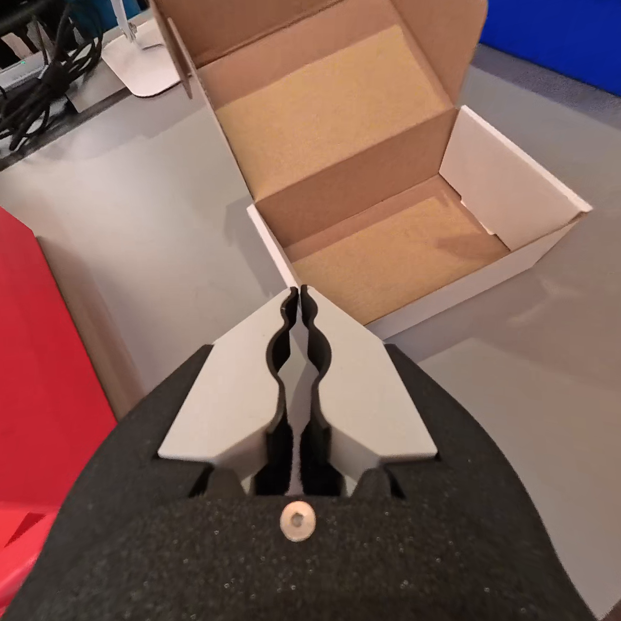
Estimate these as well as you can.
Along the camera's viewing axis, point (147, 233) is 26 centimeters out.
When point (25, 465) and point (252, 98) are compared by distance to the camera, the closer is point (25, 465).
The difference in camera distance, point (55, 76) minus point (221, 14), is 17 centimeters.
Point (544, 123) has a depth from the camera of 25 centimeters.
